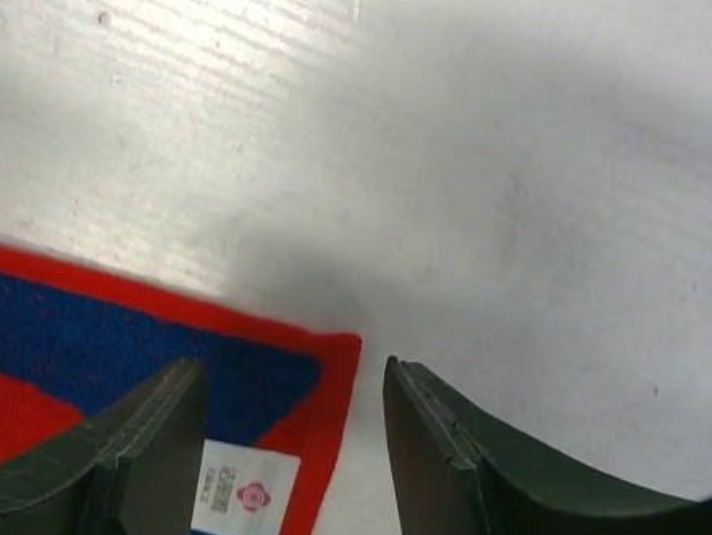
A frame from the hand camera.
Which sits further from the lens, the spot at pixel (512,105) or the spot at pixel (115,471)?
spot at pixel (512,105)
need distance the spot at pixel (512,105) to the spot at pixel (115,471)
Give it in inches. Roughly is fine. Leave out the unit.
5
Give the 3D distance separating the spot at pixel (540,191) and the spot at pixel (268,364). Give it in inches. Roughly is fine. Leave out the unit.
3
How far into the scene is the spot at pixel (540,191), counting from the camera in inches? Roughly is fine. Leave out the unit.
6
